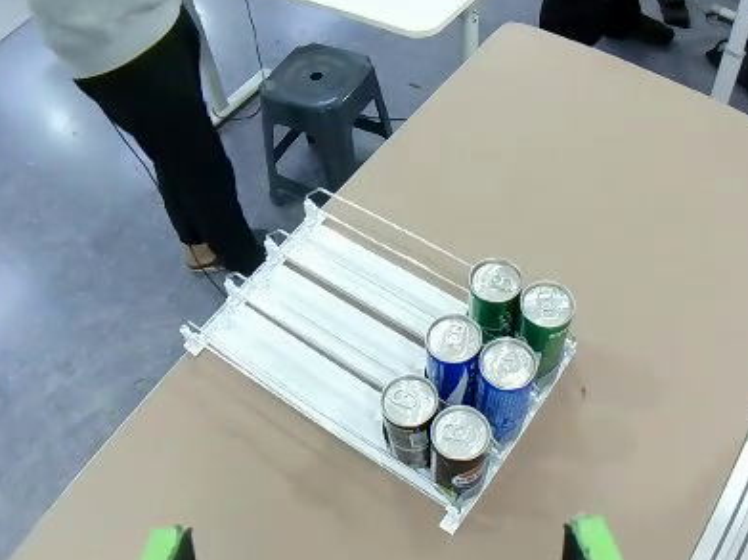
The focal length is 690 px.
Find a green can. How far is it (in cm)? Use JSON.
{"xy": [546, 304], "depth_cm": 62.7}
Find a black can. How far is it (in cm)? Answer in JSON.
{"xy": [462, 438], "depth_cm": 58.3}
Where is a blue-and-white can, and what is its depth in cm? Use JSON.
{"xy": [452, 339], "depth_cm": 61.5}
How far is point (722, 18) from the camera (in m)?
2.471
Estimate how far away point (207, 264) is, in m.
1.898
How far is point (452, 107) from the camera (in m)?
0.976
